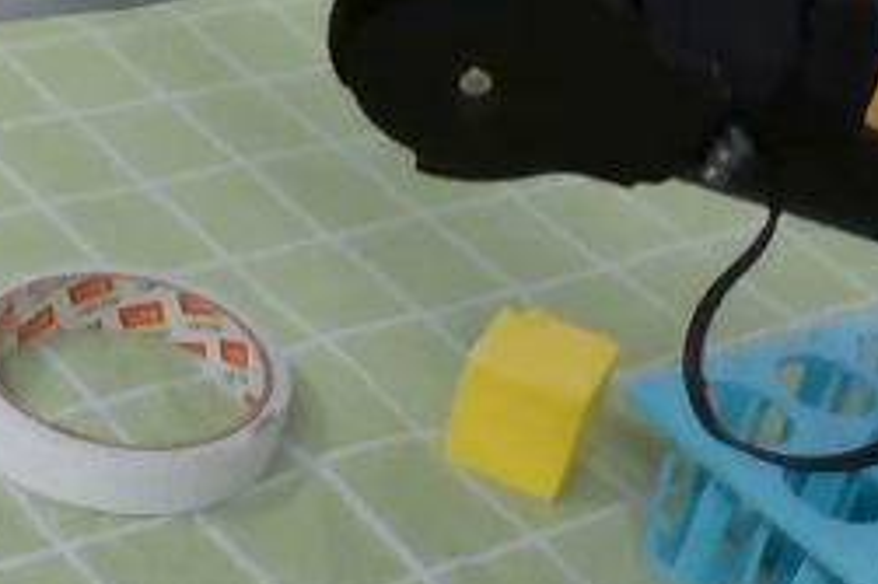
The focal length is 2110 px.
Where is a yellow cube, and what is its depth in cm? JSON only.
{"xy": [529, 403], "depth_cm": 58.8}
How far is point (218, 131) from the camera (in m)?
0.75
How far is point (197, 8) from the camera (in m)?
0.84
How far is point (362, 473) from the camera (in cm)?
59.5
